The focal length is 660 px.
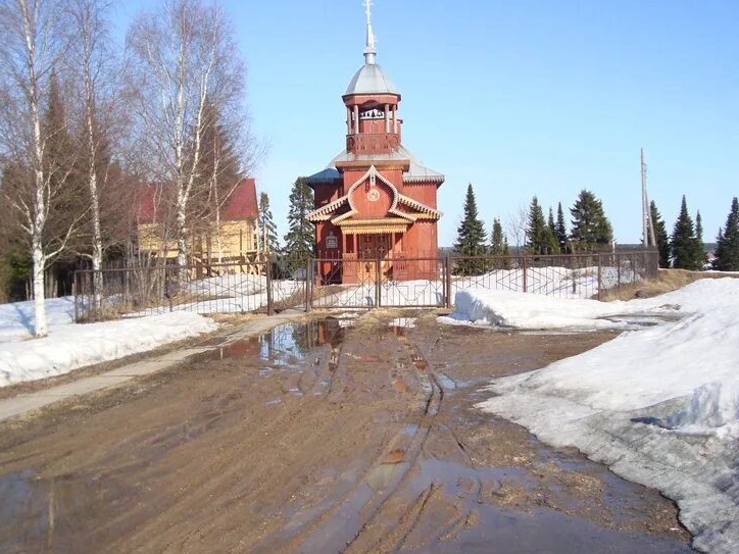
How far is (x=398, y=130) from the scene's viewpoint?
43376 millimetres

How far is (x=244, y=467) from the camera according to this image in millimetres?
6073

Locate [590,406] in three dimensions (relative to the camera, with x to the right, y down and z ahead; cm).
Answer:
(244, 143, 743)

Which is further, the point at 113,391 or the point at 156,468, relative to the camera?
the point at 113,391

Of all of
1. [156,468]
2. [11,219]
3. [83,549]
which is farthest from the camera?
[11,219]

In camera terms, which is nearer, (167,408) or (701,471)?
(701,471)

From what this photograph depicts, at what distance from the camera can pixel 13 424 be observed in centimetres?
801

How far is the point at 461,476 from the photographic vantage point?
576 centimetres

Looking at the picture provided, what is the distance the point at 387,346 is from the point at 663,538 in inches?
407

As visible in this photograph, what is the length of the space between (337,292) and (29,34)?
16.2 metres

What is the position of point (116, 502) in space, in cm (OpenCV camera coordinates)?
(-202, 180, 526)

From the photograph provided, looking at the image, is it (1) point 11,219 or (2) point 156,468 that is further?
(1) point 11,219

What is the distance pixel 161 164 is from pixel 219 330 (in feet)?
45.2

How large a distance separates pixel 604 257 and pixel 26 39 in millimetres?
21556

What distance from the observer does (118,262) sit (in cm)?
2886

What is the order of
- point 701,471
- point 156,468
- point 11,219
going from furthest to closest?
point 11,219
point 156,468
point 701,471

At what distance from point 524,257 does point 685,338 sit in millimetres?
14971

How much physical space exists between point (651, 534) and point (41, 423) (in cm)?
690

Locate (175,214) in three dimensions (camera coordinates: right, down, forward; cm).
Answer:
(-883, -283, 2989)

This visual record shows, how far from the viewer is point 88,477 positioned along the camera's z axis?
5.92m

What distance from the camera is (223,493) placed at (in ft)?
17.7

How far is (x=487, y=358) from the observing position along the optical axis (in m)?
12.4

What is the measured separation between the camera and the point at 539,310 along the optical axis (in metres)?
18.4
